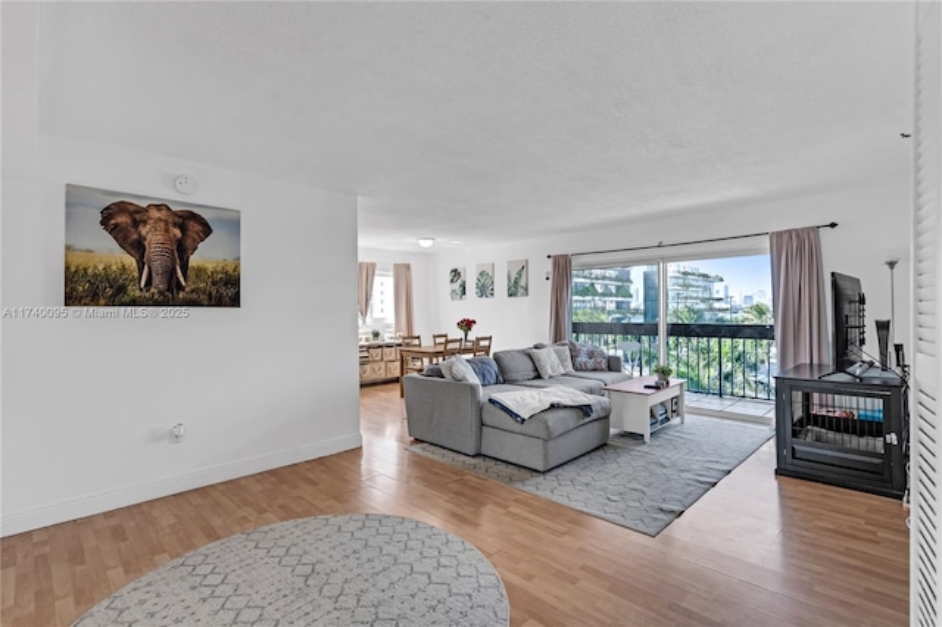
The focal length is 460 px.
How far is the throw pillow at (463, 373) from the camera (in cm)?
425.8
